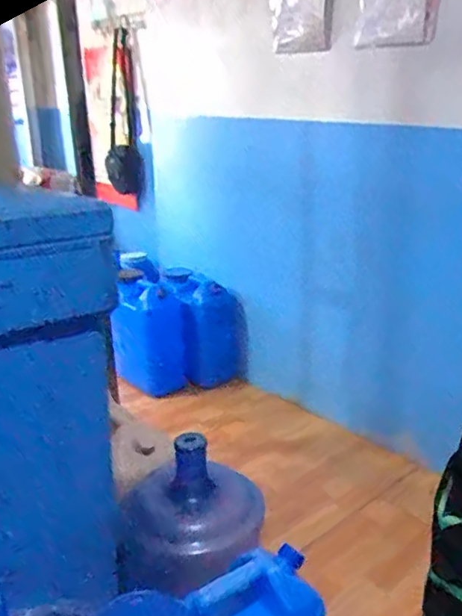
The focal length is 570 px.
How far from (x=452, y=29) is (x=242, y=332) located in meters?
1.054

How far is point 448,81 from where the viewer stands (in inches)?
56.21

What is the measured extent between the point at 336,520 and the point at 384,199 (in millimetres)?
989

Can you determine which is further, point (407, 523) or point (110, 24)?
point (110, 24)

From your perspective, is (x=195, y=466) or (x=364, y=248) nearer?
(x=195, y=466)

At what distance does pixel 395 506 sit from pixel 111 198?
4.790ft

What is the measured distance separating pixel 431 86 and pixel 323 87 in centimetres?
30.3

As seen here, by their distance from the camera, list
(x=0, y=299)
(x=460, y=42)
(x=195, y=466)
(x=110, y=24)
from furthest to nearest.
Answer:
(x=110, y=24) > (x=460, y=42) > (x=195, y=466) > (x=0, y=299)

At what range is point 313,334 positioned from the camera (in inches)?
73.46

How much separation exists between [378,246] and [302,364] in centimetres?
46.4

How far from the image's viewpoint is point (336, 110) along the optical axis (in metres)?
1.646

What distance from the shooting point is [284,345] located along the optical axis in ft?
6.270

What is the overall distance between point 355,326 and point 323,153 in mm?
568

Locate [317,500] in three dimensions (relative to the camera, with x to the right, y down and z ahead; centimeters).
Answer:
(23.8, 53.0, 152.4)

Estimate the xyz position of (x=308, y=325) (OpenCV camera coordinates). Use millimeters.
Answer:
(256, 61, 1863)

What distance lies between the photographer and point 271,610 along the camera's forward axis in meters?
0.757

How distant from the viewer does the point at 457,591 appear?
0.358 m

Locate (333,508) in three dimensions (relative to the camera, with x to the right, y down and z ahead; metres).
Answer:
(0.275, 0.542, 1.492)

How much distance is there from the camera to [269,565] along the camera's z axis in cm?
78.5

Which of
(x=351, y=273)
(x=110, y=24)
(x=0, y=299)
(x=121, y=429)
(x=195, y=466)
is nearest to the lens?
(x=0, y=299)

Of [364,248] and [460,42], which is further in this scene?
[364,248]

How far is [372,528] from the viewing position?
1.416 meters

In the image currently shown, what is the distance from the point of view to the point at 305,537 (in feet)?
4.555
